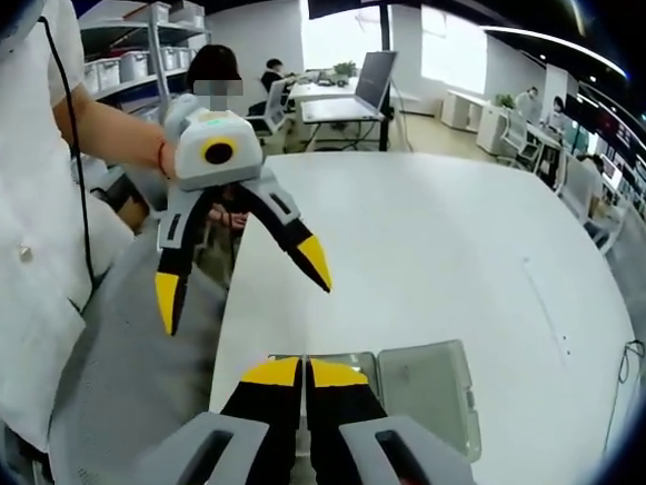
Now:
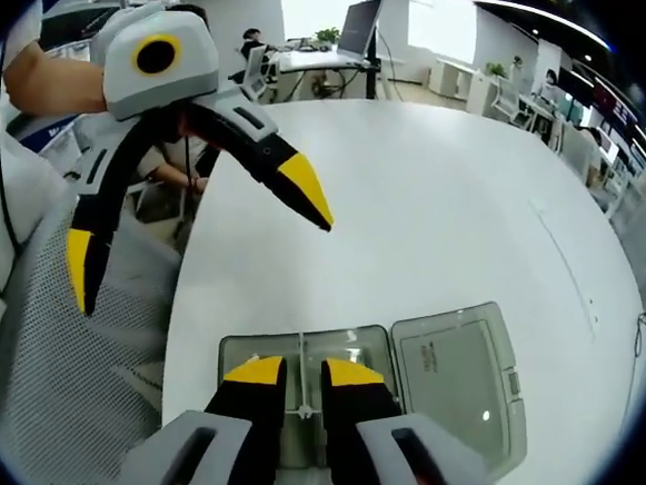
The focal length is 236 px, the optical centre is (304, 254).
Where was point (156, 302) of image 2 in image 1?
[202, 326]
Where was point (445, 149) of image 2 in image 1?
[443, 204]
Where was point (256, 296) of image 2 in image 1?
[285, 329]
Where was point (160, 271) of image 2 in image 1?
[207, 303]
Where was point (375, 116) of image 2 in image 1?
[384, 169]
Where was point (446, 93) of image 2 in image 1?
[458, 126]
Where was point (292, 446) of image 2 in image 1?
[307, 434]
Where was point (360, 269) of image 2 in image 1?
[362, 313]
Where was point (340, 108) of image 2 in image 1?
[354, 161]
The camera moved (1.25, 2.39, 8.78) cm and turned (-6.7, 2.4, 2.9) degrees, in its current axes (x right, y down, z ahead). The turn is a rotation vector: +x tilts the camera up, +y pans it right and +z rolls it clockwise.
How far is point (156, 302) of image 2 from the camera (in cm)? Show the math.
In image 1: (202, 326)
Lens distortion: too large to triangulate
Depth: about 21.5 cm
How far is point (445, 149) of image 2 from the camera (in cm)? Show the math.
In image 1: (443, 204)
Lens distortion: too large to triangulate
Depth: about 37.1 cm
